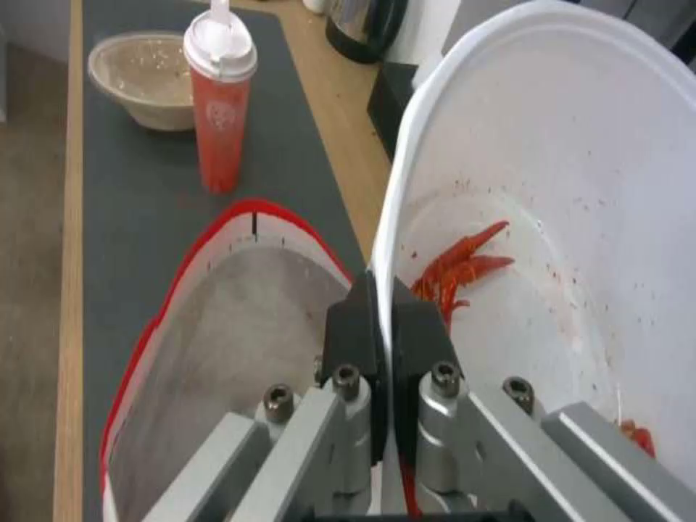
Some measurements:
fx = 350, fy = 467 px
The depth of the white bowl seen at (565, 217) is 8.3 in.
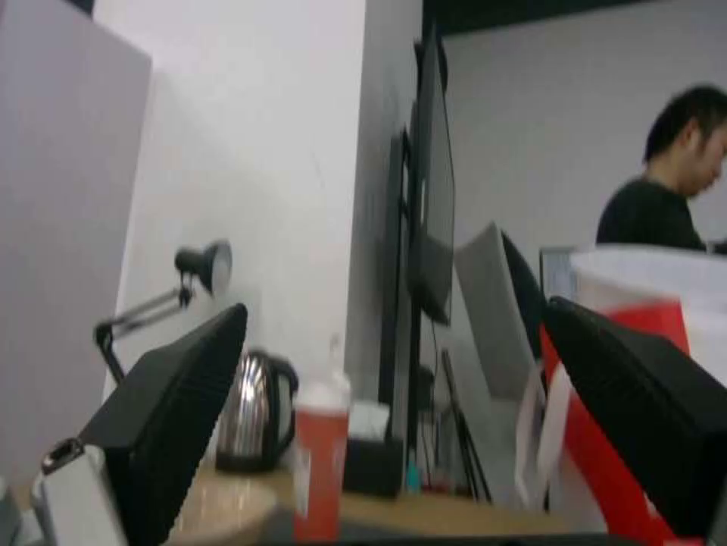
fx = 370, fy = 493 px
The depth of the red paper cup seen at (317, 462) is 19.3 in.
